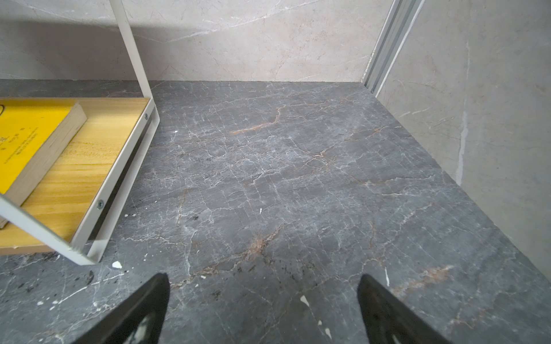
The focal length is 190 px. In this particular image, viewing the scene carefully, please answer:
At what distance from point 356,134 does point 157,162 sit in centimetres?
29.5

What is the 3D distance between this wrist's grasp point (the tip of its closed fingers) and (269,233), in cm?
10.1

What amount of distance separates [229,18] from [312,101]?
21.0cm

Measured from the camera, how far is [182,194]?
0.22 m

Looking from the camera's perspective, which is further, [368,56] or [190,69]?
[368,56]

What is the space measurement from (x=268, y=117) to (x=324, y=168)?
129mm

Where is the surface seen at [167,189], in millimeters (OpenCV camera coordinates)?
(-110, 19, 218)

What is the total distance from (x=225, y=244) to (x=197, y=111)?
225 millimetres

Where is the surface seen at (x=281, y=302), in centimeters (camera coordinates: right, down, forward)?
(1.3, 10.0, 15.8)

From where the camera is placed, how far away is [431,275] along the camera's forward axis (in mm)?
179

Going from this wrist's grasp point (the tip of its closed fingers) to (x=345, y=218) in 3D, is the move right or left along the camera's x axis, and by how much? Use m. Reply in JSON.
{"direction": "right", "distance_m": 0.088}

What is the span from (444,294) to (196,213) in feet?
0.79

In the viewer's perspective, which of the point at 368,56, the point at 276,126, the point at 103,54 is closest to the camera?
the point at 276,126

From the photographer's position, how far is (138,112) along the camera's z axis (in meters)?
0.24

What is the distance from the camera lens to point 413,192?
0.795ft

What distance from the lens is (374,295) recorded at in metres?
0.08

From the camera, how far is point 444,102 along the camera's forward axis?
32.4cm

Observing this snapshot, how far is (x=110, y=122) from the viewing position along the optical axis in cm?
22.4

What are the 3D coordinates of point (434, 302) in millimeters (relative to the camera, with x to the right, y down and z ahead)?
(146, 104, 165)

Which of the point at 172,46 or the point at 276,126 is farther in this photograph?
the point at 172,46

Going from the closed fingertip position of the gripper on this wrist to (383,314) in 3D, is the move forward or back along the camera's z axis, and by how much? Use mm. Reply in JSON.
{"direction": "back", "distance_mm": 21}

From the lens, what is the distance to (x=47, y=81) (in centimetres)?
36.3

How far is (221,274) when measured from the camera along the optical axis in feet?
0.55

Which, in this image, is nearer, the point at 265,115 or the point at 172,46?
the point at 265,115

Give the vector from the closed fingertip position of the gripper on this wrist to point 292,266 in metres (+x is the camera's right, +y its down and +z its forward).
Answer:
(0.025, 0.030, 0.082)

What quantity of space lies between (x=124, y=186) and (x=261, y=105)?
0.782ft

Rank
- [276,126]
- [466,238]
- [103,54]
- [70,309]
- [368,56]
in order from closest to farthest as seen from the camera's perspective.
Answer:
[70,309]
[466,238]
[276,126]
[103,54]
[368,56]
